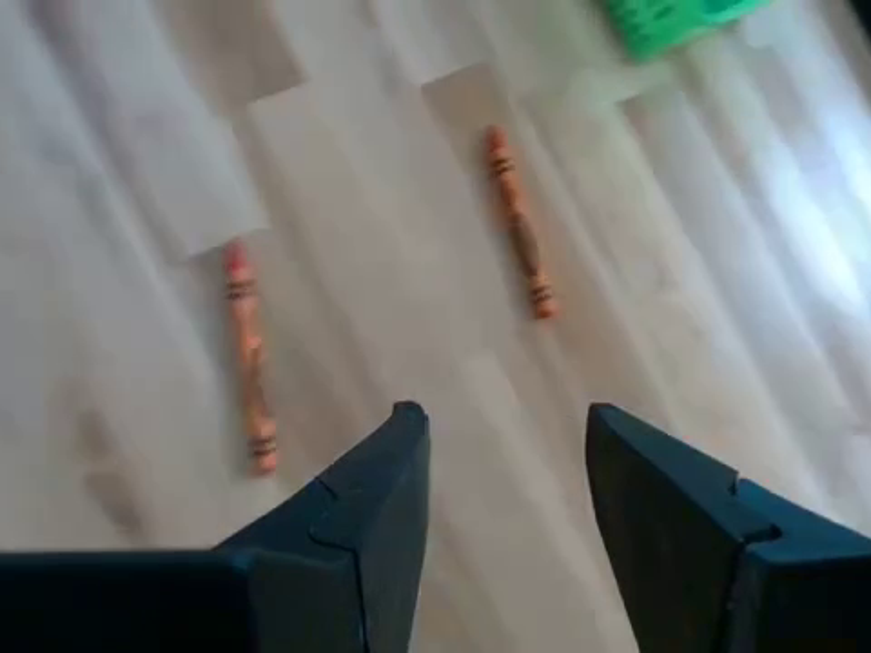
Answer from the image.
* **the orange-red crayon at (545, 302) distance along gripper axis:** 15.9 cm.
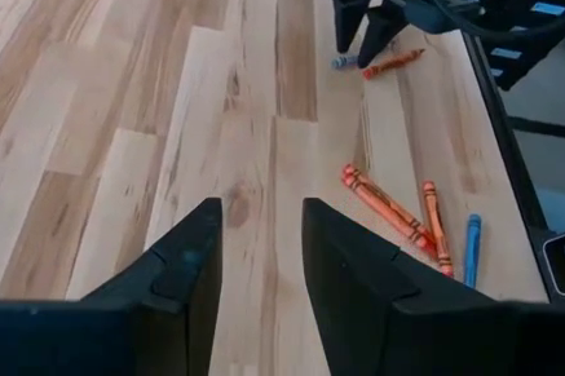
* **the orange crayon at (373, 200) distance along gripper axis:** 21.3 cm.
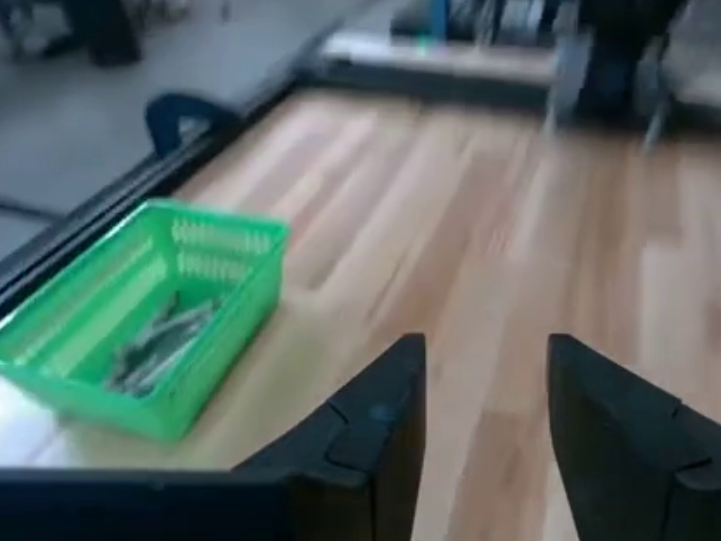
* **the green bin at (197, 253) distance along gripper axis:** 27.8 cm.
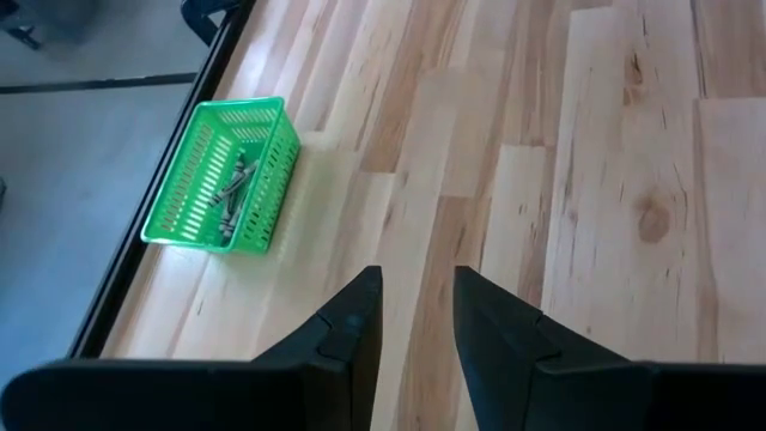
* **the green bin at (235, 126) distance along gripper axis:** 32.3 cm.
